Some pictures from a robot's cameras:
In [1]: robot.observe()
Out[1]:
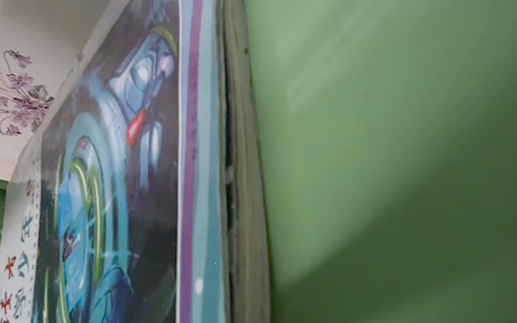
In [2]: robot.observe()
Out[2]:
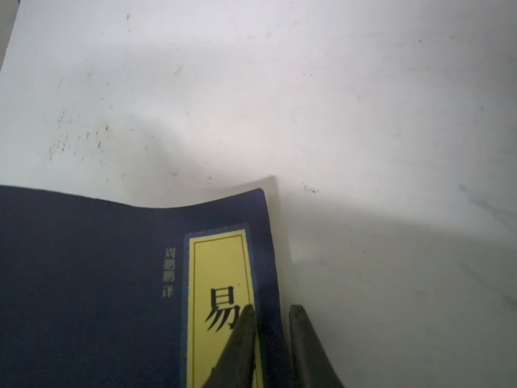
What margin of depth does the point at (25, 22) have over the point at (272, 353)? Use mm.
Approx. 180 millimetres.
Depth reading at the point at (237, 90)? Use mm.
Approx. 111 millimetres.
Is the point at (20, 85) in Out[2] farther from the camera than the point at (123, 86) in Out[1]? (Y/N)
Y.
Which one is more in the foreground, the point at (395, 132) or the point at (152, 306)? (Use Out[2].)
The point at (395, 132).
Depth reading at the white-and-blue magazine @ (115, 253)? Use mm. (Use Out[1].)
Approx. 153 millimetres.
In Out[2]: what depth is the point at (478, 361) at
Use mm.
Approx. 63 millimetres.
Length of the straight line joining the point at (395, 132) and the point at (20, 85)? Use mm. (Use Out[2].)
Approx. 354 millimetres.
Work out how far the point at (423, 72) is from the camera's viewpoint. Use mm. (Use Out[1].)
Approx. 86 millimetres.
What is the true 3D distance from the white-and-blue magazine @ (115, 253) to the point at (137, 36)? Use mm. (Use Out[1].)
Approx. 78 millimetres.
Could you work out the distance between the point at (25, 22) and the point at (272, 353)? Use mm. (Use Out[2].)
Approx. 396 millimetres.
